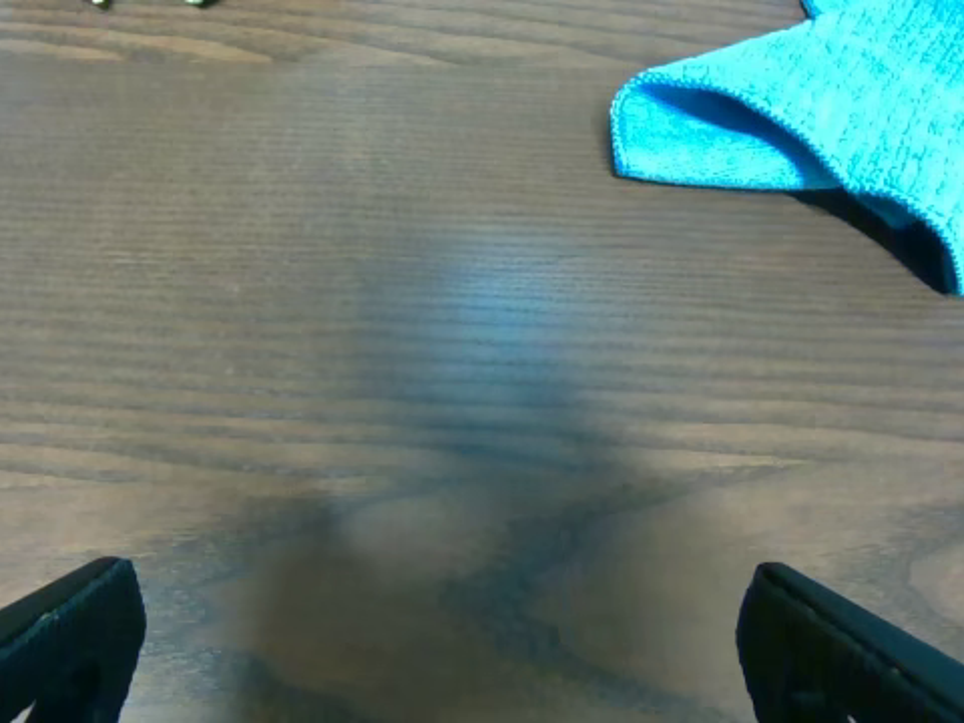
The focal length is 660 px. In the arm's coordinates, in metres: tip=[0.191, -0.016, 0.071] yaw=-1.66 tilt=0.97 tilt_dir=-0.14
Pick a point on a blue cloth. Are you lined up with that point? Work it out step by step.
Blue cloth: pixel (896, 101)
Where the gripper would land, going straight down: (409, 650)
Gap right in the image ≈ 0.196 m
Gap up in the image ≈ 0.208 m
Image right, in the arm's axes = (cos(yaw), sin(yaw)) = (cos(-1.66), sin(-1.66)) = (-0.089, -0.996)
Image up, in the arm's axes = (-sin(yaw), cos(yaw)) = (0.996, -0.089)
Move = gap right × image right + gap up × image up = 0.196 × (-0.089, -0.996) + 0.208 × (0.996, -0.089) = (0.190, -0.214) m
Goal = tip + move = (0.191, -0.016) + (0.190, -0.214) = (0.381, -0.230) m
Distance to move = √(0.190² + (-0.214)²) = 0.286 m
Lined up (within 0.02 m)? 0.286 ≥ 0.02, so no
